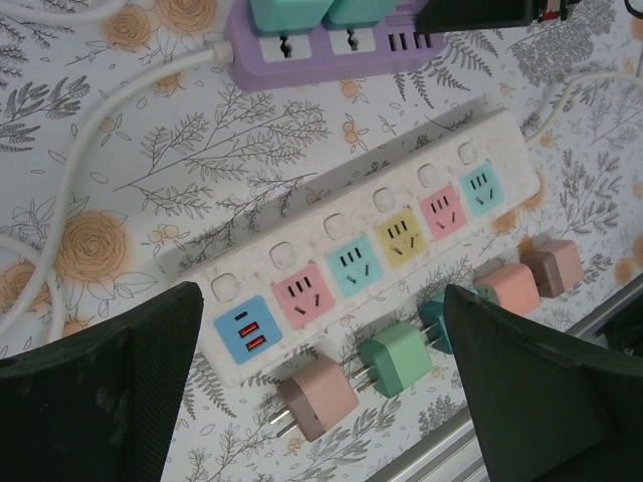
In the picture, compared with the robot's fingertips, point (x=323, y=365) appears lower.
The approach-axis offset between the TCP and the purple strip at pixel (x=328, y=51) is 18 cm.
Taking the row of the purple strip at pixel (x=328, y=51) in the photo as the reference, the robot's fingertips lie below it.
